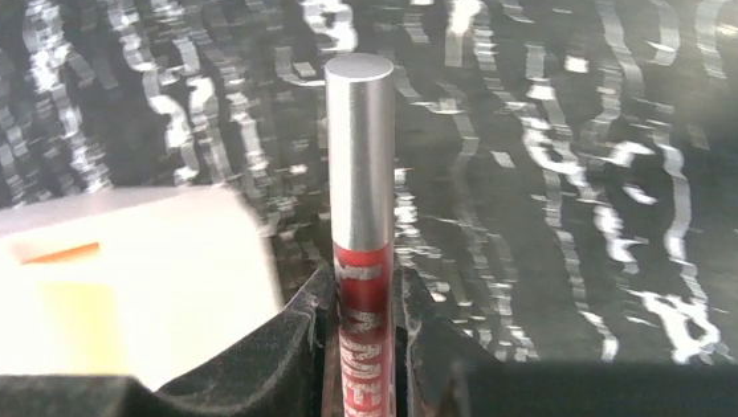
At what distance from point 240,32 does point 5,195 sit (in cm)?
39.9

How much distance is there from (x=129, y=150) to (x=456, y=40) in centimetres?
30.9

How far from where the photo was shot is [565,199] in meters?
0.285

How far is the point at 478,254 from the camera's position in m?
0.319

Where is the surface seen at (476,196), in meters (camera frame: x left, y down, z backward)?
(-0.059, -0.006, -0.313)

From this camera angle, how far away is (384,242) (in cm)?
13.1

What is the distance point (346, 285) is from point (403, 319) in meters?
0.035

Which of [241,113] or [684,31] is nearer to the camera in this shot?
[684,31]

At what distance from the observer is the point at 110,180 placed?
0.510 m

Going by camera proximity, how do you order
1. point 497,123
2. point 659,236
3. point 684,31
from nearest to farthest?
point 684,31
point 659,236
point 497,123

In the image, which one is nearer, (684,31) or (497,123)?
(684,31)

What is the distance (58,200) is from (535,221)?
18.28 inches

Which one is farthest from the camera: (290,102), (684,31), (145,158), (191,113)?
(145,158)

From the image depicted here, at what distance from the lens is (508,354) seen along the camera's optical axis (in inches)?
12.70

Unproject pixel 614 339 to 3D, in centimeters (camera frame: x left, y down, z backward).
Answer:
(-12.5, 6.7, -28.5)

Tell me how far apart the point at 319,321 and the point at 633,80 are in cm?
21.2

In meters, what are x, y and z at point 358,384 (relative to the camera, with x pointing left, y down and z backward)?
(0.003, 0.048, -0.156)

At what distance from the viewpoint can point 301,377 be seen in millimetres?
77

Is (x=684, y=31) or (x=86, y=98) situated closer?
(x=684, y=31)

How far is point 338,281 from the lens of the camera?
0.133 metres

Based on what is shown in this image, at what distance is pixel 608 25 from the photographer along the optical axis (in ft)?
0.840

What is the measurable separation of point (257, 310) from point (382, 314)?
0.591ft

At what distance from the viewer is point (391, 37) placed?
322 mm
